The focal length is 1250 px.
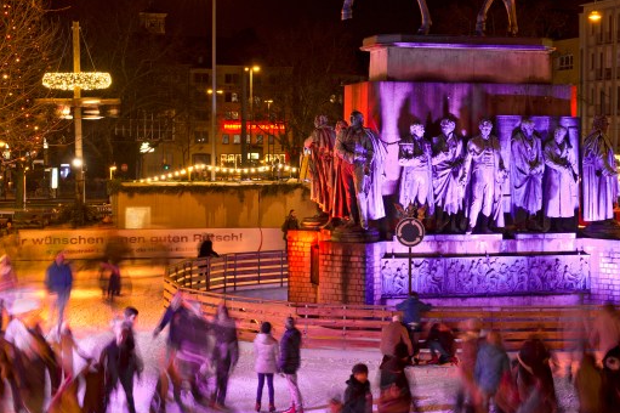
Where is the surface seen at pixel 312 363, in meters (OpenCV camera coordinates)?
(0.05, 2.55, 20.50)

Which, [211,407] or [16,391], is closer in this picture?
[211,407]

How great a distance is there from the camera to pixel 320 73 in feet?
242

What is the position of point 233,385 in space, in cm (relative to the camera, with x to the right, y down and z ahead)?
(-113, 267, 1897)

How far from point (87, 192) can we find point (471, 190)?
190 feet

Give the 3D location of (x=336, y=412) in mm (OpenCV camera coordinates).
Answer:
(264, 2000, 12294)

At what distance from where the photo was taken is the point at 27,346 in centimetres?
1535

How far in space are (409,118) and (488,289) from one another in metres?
3.66

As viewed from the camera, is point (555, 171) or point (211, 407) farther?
point (555, 171)

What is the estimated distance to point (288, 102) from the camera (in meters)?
71.9

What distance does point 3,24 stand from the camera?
34.0 meters

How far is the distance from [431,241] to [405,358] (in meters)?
10.2

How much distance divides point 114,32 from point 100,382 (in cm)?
5274

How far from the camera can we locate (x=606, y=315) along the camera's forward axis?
1599 cm

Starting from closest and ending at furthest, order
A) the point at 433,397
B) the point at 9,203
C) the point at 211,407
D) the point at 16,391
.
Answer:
the point at 211,407
the point at 16,391
the point at 433,397
the point at 9,203

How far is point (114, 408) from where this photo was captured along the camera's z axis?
662 inches

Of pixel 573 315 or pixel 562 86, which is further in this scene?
pixel 562 86

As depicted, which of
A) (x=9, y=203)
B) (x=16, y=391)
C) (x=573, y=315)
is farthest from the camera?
(x=9, y=203)

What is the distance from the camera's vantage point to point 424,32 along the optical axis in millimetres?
25569

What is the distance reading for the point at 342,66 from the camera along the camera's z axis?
77379 millimetres

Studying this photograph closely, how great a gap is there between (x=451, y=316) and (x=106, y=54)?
148 ft

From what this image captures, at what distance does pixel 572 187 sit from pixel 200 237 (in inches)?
591

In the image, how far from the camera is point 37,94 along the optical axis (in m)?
49.9
